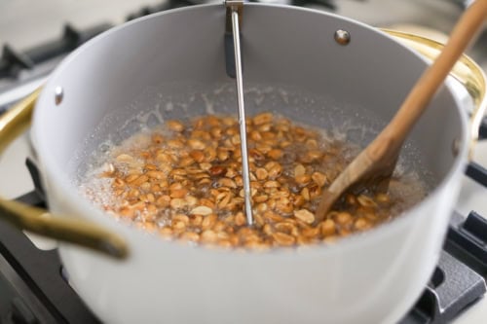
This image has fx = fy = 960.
what is distance of the pot interior to the camera
Use a full sentence.
=> Seen from the camera, the pot interior lies at a depth of 62.2cm.
what is distance of the point at (476,90) to the camera
Use a full sentence.
=> Seen from the camera, the point at (476,90) lies at a depth of 52.5cm.
what is distance of the point at (402,247) to the camera
Use a full sentence.
=> Seen from the camera, the point at (402,247) lies at a depth of 43.6cm.
what is distance of the point at (473,81) to the camera
Use a full sentence.
=> Seen from the camera, the point at (473,81) lies at a depth of 53.0cm.
what is distance of the point at (120,106) to the camera
Use a full sentence.
=> Seen from the camera, the point at (120,106) lies at a depth of 59.8cm.
